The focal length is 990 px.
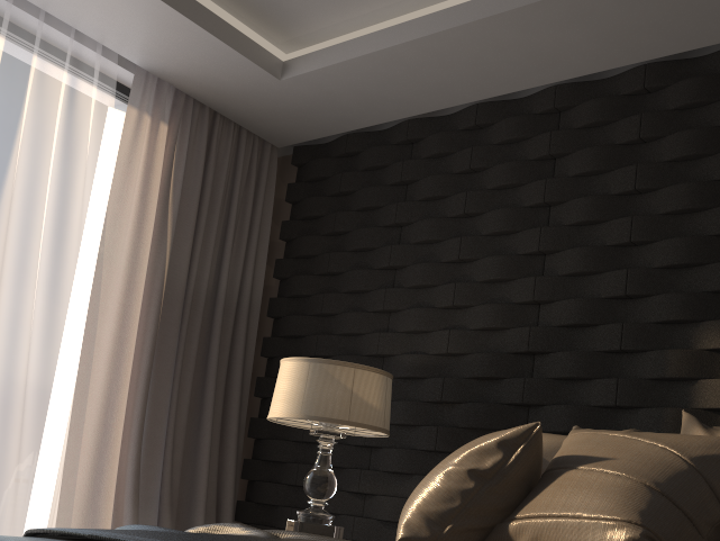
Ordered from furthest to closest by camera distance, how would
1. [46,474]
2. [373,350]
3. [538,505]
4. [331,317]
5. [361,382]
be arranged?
[331,317]
[373,350]
[46,474]
[361,382]
[538,505]

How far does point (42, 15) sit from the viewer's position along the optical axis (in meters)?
4.07

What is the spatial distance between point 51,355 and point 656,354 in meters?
2.39

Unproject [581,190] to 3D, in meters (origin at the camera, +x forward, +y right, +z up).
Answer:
(3.80, 0.85, 0.31)

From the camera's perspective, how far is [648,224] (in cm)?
352

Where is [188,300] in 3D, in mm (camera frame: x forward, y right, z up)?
(4598, -792, -142)

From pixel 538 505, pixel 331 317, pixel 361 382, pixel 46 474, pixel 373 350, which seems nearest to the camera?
pixel 538 505

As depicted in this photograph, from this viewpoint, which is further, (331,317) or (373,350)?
(331,317)

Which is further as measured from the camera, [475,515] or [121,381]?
[121,381]

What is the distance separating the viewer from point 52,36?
4127 millimetres

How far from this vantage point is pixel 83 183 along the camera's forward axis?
13.8 feet

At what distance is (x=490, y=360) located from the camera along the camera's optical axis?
3.84 meters

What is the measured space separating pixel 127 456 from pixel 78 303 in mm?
679

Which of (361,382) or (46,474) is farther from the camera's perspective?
(46,474)

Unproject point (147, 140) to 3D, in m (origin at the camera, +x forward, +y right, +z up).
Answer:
(4.52, -0.95, 0.58)

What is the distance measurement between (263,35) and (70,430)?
1.87m

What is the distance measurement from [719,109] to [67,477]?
2909 millimetres

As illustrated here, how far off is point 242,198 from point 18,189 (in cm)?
123

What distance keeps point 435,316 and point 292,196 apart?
4.06ft

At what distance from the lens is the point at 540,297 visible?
12.3 feet

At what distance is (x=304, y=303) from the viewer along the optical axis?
478 cm

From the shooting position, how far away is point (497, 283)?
397cm

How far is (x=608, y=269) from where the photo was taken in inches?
142
